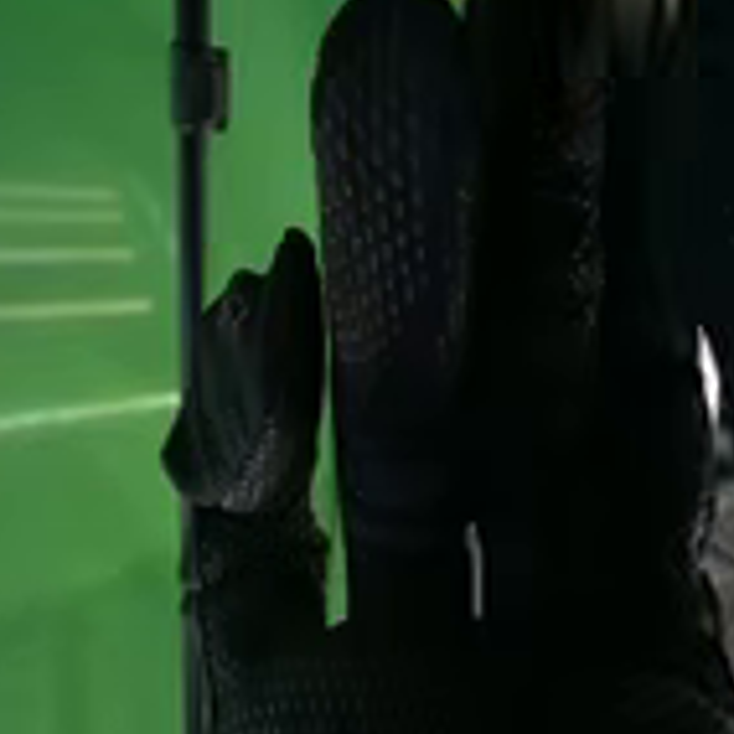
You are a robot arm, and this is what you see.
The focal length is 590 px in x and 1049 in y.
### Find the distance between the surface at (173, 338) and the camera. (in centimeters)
About 122.6 cm

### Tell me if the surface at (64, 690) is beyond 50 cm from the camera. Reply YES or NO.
YES

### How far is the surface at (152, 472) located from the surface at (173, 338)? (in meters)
About 0.160 m

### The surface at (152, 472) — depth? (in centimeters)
About 125.1 cm

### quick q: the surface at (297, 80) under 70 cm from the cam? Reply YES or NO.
NO

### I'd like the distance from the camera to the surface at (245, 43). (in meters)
About 1.169 m

